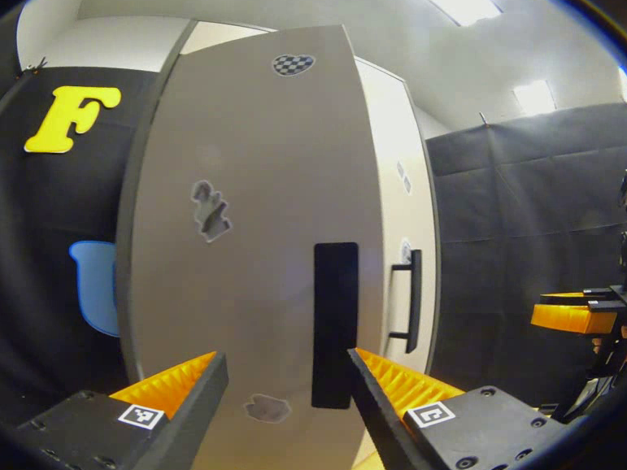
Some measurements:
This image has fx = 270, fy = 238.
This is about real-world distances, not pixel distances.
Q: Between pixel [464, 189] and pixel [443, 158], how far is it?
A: 22.5 cm
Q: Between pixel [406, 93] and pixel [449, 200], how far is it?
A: 74.9 cm
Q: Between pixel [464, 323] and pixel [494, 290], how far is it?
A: 20.8 cm
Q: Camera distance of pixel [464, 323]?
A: 96.6 cm
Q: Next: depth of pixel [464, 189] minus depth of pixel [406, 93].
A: 54.0 cm
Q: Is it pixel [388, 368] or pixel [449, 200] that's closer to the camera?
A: pixel [388, 368]
